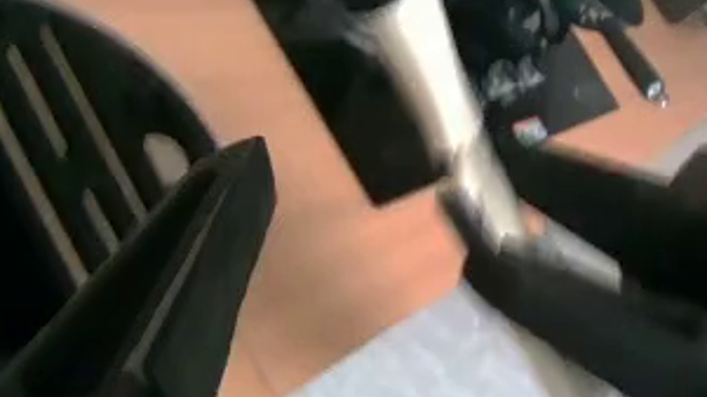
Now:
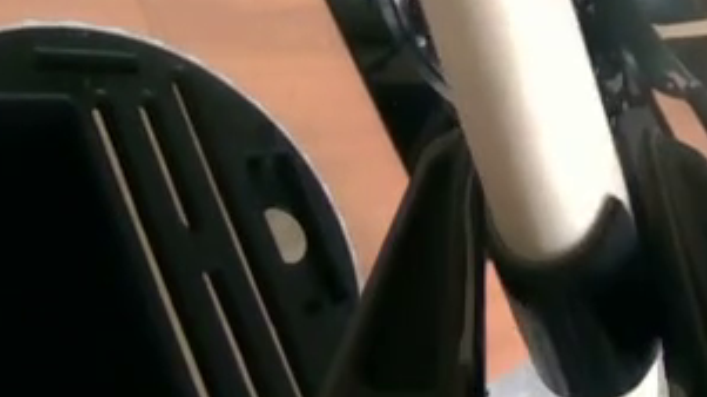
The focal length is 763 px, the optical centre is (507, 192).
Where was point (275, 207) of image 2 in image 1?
[155, 133]
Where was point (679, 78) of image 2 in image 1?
[591, 10]
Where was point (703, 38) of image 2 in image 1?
out of view
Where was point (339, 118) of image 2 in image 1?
[248, 70]
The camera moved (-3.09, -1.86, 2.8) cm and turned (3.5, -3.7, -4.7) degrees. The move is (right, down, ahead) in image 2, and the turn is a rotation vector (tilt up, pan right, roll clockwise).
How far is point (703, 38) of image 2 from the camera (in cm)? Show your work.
Same point in image 1: out of view, so can't triangulate
Depth ~ 114.8 cm
